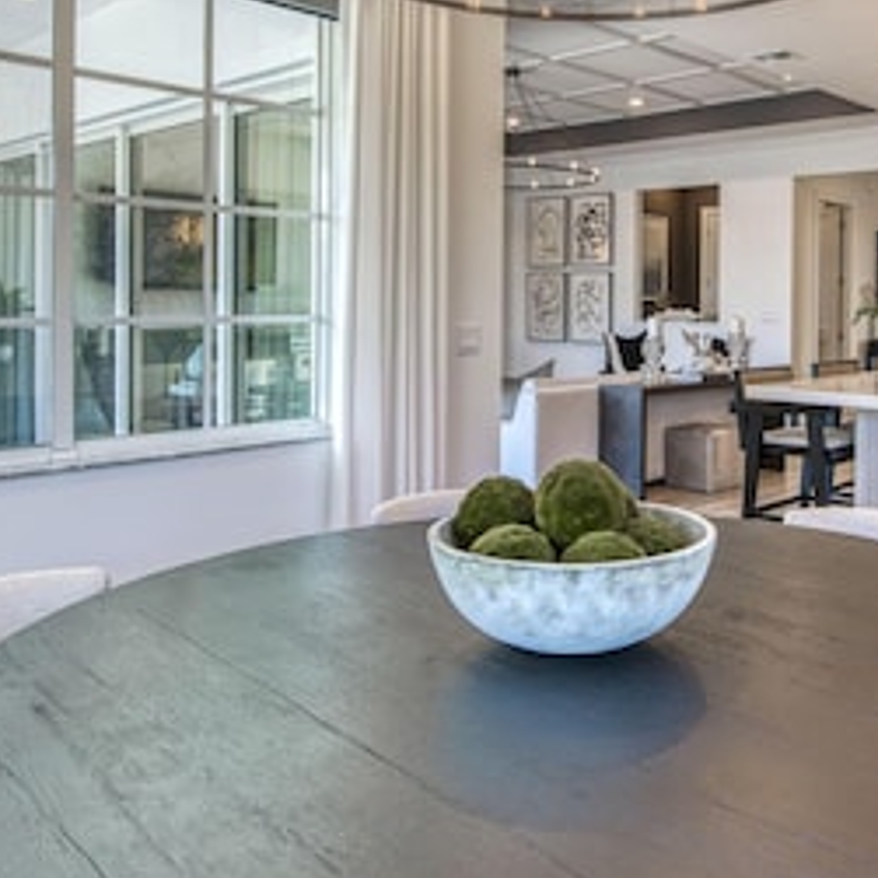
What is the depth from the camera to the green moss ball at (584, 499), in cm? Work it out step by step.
Opposite edges: (534, 504), (633, 504)
Real size parallel to the image plane: about 13.4 cm
Size in the image = 633 - 534 = 99 px
Focal length: about 1040 px
Distance from the camera = focal length * real size / size in the image = 1040 * 13.4 / 99 = 140.8 cm
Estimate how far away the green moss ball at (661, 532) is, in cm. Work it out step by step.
Opposite edges: (628, 532), (696, 532)
Real size parallel to the image plane: about 9.1 cm
Size in the image = 696 - 628 = 68 px
Distance from the camera = focal length * real size / size in the image = 1040 * 9.1 / 68 = 139.2 cm
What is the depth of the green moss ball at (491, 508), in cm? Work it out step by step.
Opposite edges: (449, 527), (533, 494)
Real size parallel to the image plane: about 12.5 cm
Size in the image = sqrt((533 - 449)^2 + (527 - 494)^2) = 90 px
Distance from the camera = focal length * real size / size in the image = 1040 * 12.5 / 90 = 144.4 cm
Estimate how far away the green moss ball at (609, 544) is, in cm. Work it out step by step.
Opposite edges: (558, 558), (647, 547)
Real size parallel to the image plane: about 11.1 cm
Size in the image = sqrt((647 - 558)^2 + (558 - 547)^2) = 90 px
Distance from the camera = focal length * real size / size in the image = 1040 * 11.1 / 90 = 128.3 cm
